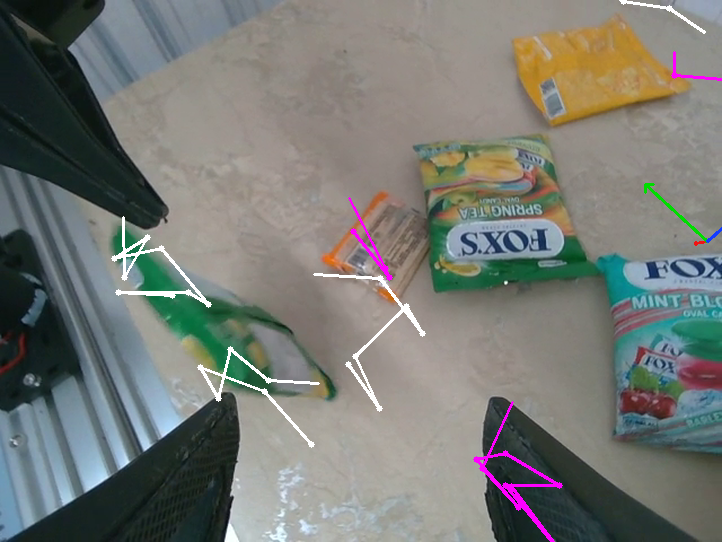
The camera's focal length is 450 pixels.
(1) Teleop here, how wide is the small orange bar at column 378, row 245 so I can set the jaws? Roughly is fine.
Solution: Approximately 7 centimeters.
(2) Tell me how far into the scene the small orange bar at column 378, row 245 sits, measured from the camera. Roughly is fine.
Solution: Looks like 40 centimeters.
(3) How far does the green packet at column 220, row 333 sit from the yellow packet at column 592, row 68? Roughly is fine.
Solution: Around 48 centimeters.
